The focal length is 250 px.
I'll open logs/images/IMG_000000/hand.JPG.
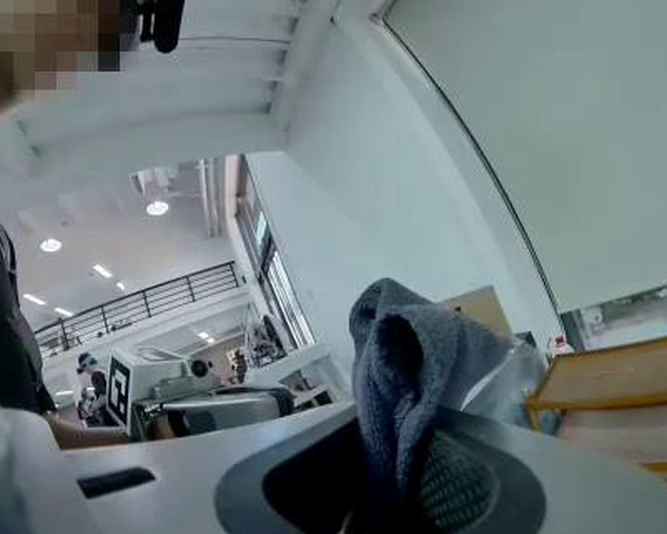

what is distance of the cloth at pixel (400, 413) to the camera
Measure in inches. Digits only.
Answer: 3.2
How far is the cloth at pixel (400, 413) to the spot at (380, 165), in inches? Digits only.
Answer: 51.2
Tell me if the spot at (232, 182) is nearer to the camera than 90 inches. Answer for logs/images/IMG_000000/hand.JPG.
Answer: no
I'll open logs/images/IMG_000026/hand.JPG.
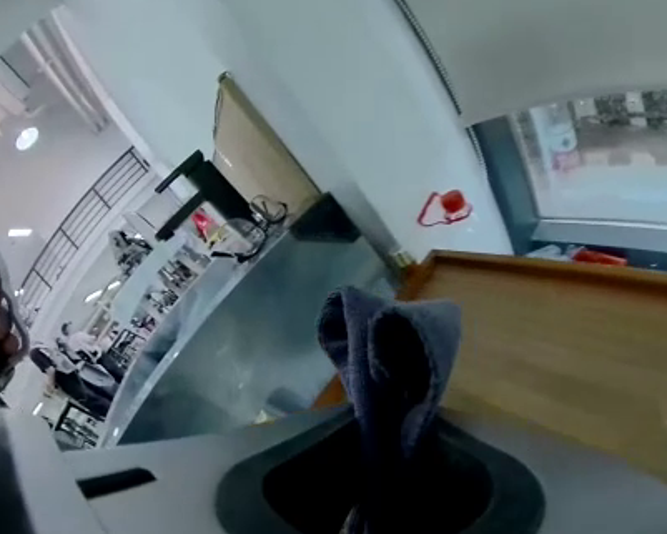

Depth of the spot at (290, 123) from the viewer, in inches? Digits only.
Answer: 11.1
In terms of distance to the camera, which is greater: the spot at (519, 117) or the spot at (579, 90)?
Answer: spot at (519, 117)
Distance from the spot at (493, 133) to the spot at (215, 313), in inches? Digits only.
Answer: 18.9
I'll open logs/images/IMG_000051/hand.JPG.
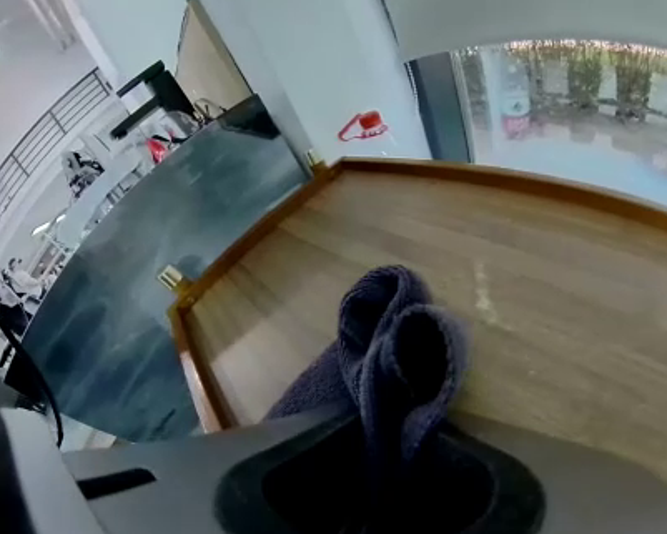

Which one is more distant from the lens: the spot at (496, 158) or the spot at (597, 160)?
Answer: spot at (496, 158)
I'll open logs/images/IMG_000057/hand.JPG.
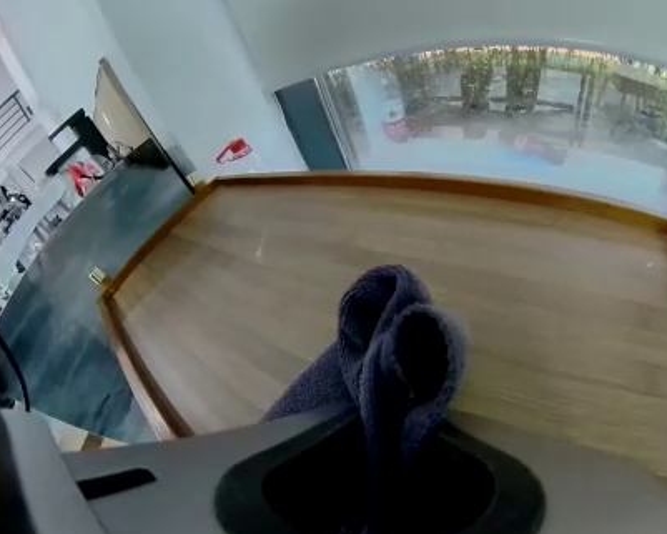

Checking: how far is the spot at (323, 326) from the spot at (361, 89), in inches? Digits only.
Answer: 28.5
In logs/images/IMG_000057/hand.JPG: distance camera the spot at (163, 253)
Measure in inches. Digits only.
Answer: 14.2
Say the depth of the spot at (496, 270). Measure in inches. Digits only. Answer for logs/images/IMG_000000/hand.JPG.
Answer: 30.9
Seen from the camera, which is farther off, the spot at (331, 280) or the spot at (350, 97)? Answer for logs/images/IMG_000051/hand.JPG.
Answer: spot at (350, 97)
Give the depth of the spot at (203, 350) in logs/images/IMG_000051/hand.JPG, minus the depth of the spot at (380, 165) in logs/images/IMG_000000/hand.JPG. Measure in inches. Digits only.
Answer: -39.9
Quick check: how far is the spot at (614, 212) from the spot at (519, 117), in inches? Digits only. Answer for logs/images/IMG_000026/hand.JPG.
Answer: 11.5
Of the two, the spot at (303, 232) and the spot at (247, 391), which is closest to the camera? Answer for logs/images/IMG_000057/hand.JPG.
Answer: spot at (247, 391)
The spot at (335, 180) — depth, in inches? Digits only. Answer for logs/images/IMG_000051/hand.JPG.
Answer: 12.8
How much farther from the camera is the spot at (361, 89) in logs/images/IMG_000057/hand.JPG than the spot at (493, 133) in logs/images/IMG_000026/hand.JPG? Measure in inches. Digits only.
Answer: 11.4
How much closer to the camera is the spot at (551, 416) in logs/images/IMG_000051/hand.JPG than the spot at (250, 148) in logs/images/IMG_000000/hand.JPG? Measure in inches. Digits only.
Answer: 77.3
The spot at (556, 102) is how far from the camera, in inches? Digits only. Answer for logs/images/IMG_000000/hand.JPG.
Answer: 23.1
